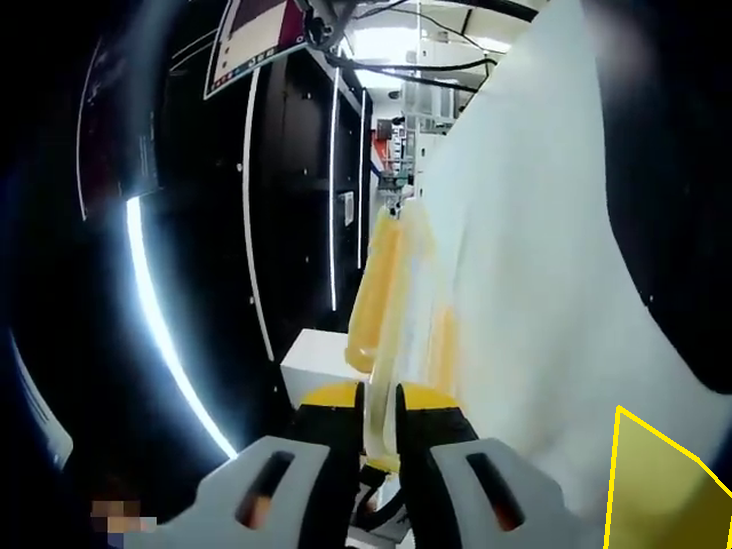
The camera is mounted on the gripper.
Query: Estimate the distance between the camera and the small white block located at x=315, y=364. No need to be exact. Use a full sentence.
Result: The small white block located at x=315, y=364 appears at a camera distance of 353 cm.
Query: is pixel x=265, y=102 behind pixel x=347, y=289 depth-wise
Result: nope
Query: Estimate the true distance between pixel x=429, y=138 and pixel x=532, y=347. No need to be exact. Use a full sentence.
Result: Taking depth into account, pixel x=429, y=138 and pixel x=532, y=347 are 248 cm apart.
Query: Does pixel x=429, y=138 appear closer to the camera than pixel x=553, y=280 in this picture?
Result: nope
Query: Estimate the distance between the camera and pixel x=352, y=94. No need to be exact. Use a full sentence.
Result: From the viewpoint of this photo, pixel x=352, y=94 is 476 cm away.
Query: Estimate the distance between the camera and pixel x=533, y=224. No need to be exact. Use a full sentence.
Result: The distance between the lens and pixel x=533, y=224 is 10 cm.
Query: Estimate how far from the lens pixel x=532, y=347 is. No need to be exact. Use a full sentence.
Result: In this image, the depth of pixel x=532, y=347 is roughly 9 cm.
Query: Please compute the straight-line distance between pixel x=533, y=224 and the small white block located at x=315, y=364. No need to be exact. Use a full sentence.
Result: The Euclidean distance from pixel x=533, y=224 to the small white block located at x=315, y=364 measures 386 cm.
